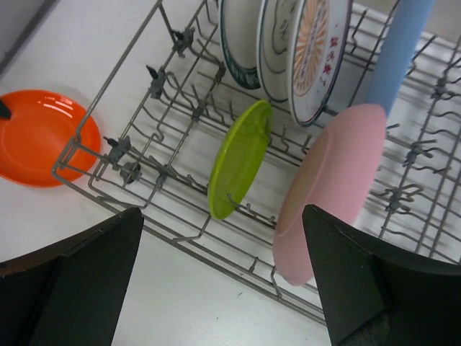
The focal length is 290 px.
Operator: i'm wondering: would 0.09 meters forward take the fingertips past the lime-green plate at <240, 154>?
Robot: No
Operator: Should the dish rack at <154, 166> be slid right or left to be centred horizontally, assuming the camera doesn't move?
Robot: right
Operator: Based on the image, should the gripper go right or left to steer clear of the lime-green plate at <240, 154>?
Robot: left
